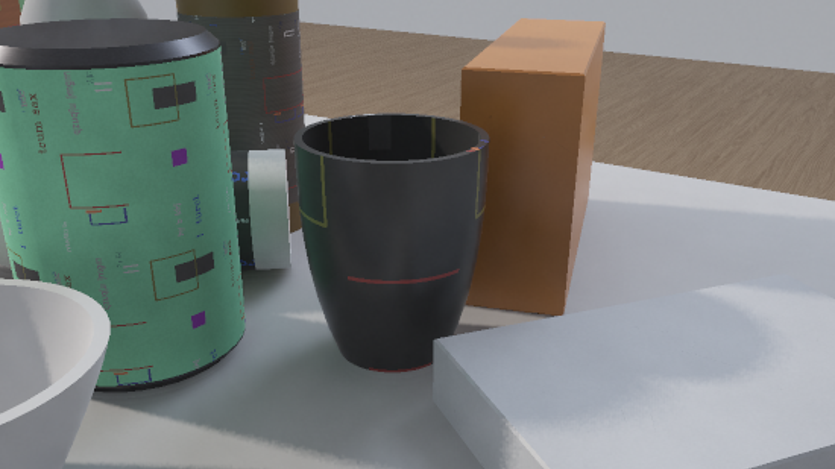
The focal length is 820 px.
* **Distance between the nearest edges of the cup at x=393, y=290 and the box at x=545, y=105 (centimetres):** 0.9
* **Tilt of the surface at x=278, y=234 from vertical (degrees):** 4
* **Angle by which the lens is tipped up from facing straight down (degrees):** 69
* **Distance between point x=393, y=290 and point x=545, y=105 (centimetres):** 8.9
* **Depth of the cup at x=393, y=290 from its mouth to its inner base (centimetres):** 7.5
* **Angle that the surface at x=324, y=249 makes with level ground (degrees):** 85
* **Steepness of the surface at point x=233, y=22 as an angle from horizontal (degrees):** 89
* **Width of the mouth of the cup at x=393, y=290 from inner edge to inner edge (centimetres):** 5.8
